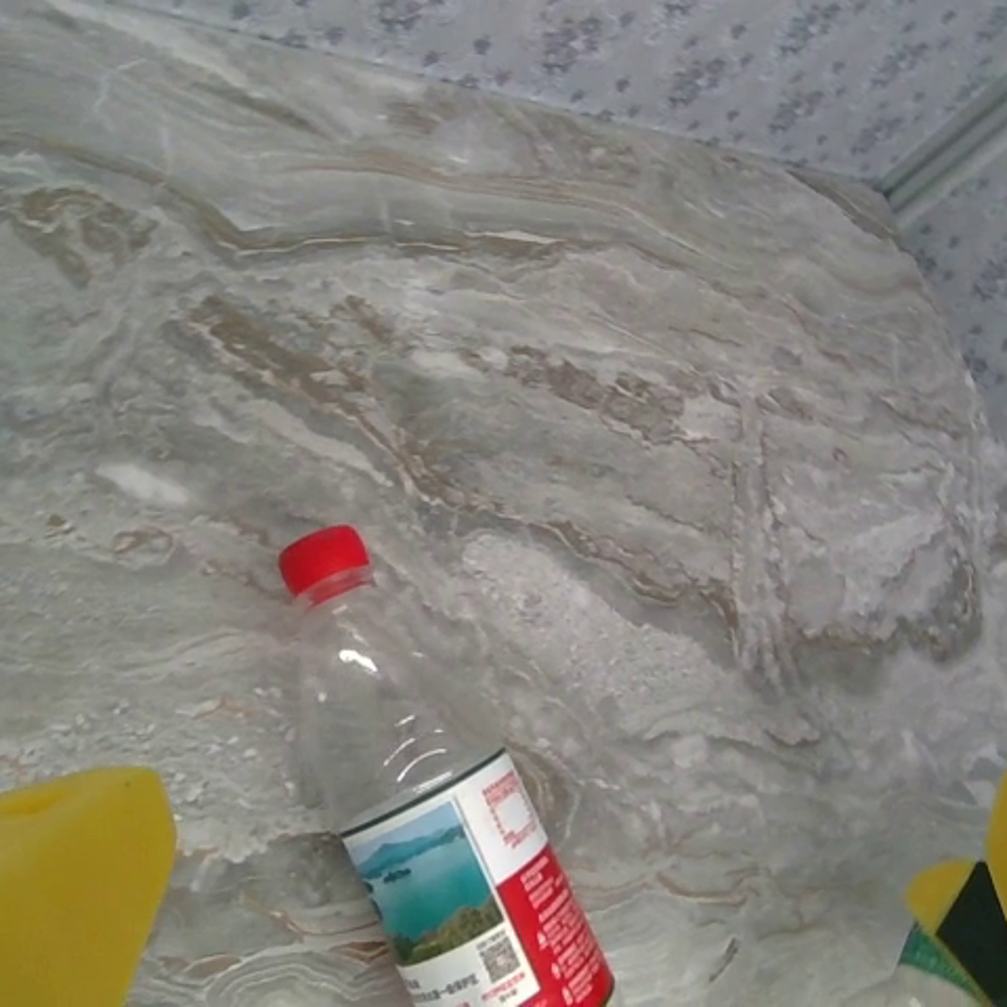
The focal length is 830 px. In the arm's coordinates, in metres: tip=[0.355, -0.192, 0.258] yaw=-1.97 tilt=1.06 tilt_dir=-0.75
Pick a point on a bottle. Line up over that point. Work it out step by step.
Bottle: at (378, 724)
Going straight down, the gripper lands at: (205, 914)
Offset right in the image ≈ 0.042 m
Offset up in the image ≈ 0.062 m
Image right, in the arm's axes = (cos(yaw), sin(yaw)) = (cos(-1.97), sin(-1.97)) = (-0.389, -0.921)
Image up, in the arm's axes = (-sin(yaw), cos(yaw)) = (0.921, -0.389)
Move = offset right × image right + offset up × image up = 0.042 × (-0.389, -0.921) + 0.062 × (0.921, -0.389) = (0.041, -0.063) m
Goal = tip + move = (0.355, -0.192) + (0.041, -0.063) = (0.396, -0.255) m
Length of the move = √(0.041² + (-0.063)²) = 0.075 m
Lined up before moving (within 0.02 m)? 0.075 ≥ 0.02, so no
